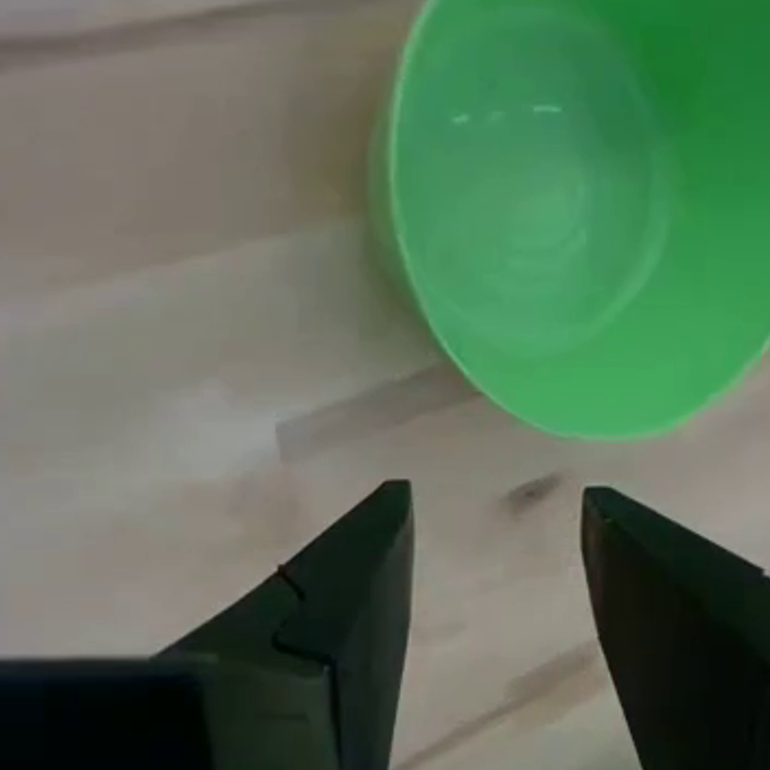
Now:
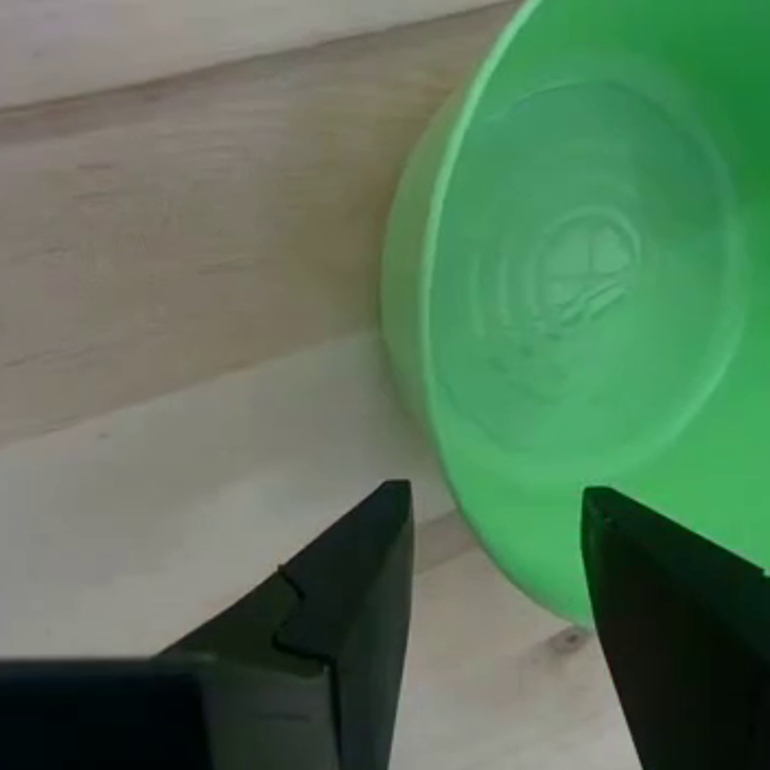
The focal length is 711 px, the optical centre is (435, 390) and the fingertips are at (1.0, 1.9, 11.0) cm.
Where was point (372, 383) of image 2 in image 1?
[356, 260]
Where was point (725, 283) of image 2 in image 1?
[651, 201]
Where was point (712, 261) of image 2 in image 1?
[638, 180]
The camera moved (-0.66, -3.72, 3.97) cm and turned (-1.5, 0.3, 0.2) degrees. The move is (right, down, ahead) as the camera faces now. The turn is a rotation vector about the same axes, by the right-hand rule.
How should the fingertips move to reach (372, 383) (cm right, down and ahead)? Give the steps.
Match in image 1: (356, 260)
Lens distortion: small
With the camera's turn undone = (356, 260) rotated by (1.5, -0.3, -0.2) degrees = (351, 241)
Shift in y = 241 − 383 = -142 px
Pixels from centre = 241 − 390 = -149 px
Depth = (focal length × move down − pixels from centre × move ahead) / shift = (711 × (-3.72) − (-149) × 3.97) / (-142) = (-2644.92 − (-591.53)) / (-142) = -2053.39 / (-142) = 14.5 cm
Right of the camera = (x − centre x) × depth / focal length = (372 − 435) × 14.5 / 711 = -1.3 cm
Down from the camera = (y − centre y) × depth / focal length = (383 − 390) × 14.5 / 711 = -0.1 cm
Offset = (right, down, depth) − fingertips = (-1.3, -0.1, 14.5) − (1.0, 1.9, 11.0) = (-2.3, -2.0, 3.5) cm
Between the fingers? no
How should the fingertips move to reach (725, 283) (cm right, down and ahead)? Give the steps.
Match in image 1: (651, 201)
Lens distortion: small
With the camera's turn undone = (651, 201) rotated by (1.5, -0.3, -0.2) degrees = (648, 180)
Shift in y = 180 − 283 = -103 px
Pixels from centre = 180 − 390 = -210 px
Depth = (focal length × move down − pixels from centre × move ahead) / shift = (711 × (-3.72) − (-210) × 3.97) / (-103) = (-2644.92 − (-833.7)) / (-103) = -1811.22 / (-103) = 17.6 cm
Right of the camera = (x − centre x) × depth / focal length = (725 − 435) × 17.6 / 711 = 7.2 cm
Down from the camera = (y − centre y) × depth / focal length = (283 − 390) × 17.6 / 711 = -2.6 cm
Offset = (right, down, depth) − fingertips = (7.2, -2.6, 17.6) − (1.0, 1.9, 11.0) = (6.2, -4.5, 6.6) cm
Between the fingers? no
